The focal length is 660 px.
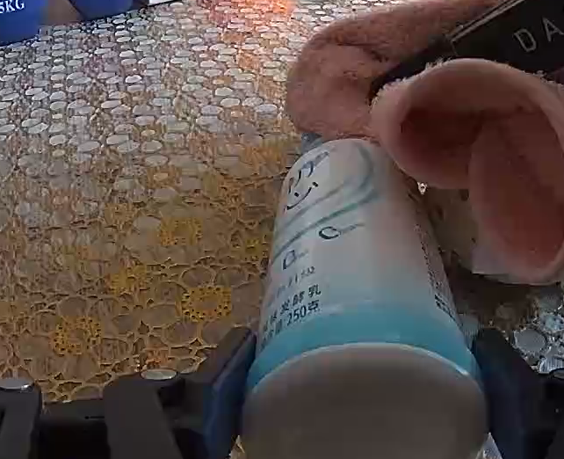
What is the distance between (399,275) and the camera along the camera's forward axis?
4.98 inches

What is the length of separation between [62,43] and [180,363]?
1.103 feet

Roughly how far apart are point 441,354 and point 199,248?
166 millimetres

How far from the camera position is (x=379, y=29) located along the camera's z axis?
0.673 ft

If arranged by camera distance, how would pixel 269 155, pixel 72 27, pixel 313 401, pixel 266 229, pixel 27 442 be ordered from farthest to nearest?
pixel 72 27, pixel 269 155, pixel 266 229, pixel 313 401, pixel 27 442

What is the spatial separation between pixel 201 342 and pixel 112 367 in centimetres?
3.2

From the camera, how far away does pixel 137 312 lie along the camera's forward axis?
23.6cm

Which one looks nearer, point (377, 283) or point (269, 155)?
point (377, 283)

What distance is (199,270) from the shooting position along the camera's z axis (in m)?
0.25

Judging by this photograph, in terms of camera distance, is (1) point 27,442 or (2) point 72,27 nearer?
(1) point 27,442

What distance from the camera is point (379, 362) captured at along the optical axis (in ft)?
0.36

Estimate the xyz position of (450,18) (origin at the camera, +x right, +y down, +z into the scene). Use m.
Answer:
(0.051, -0.065, 0.190)

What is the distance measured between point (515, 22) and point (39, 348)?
0.19 m

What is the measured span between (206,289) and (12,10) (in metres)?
0.33

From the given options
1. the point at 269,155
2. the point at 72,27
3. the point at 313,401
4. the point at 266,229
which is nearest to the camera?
the point at 313,401

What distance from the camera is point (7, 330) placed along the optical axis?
9.09 inches

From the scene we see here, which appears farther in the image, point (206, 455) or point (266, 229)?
point (266, 229)

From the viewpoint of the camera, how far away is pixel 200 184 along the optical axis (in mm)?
300

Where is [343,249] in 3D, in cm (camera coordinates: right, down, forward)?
(1.3, 0.4, 13.6)

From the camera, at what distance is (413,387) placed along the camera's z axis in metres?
0.11

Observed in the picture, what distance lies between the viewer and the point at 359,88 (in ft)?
0.70

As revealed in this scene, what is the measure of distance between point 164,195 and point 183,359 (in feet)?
0.32

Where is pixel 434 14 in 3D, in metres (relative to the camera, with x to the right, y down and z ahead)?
(0.046, -0.067, 0.193)
